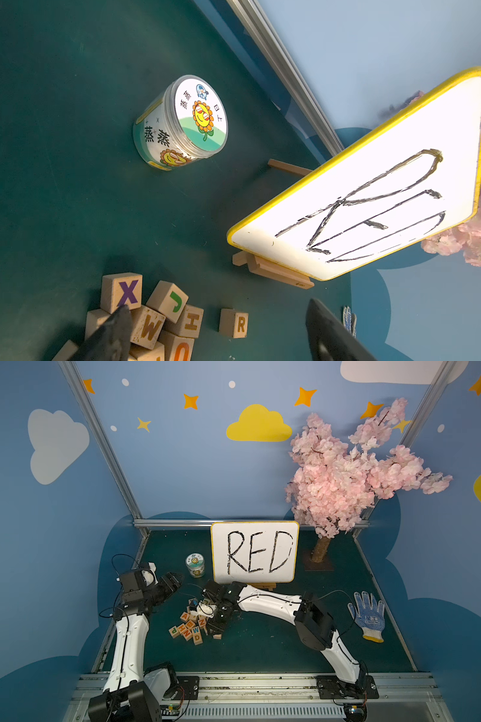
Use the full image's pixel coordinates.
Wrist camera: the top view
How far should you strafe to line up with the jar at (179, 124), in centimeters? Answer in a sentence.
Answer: To line the gripper up with the jar at (179, 124), it needs to move 3.6 cm to the left.
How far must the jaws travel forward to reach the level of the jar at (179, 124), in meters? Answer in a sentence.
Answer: Moving straight along its axis, the tool tip reaches the level of the jar at (179, 124) after 0.151 m.
